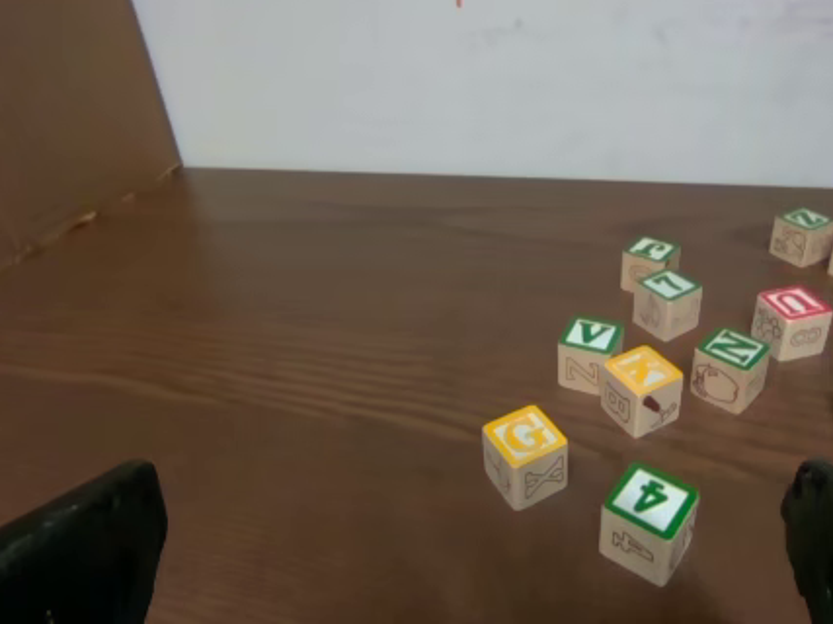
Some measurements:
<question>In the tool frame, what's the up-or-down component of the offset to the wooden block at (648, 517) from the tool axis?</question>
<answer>down: 0.124m</answer>
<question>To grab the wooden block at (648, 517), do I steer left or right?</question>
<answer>right</answer>
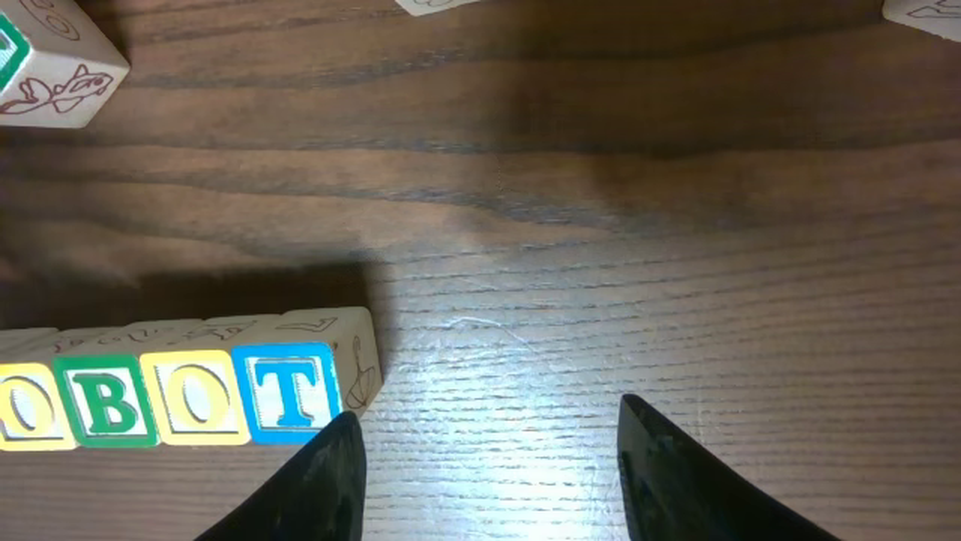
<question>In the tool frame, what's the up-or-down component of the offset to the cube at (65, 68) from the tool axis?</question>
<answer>up: 0.066m</answer>
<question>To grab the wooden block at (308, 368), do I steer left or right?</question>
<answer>left</answer>
